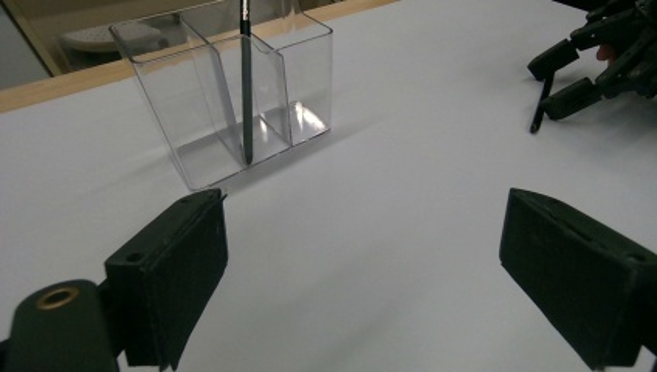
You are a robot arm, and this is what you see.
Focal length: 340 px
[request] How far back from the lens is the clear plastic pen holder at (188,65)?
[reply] The clear plastic pen holder at (188,65) sits about 18.3 cm away.
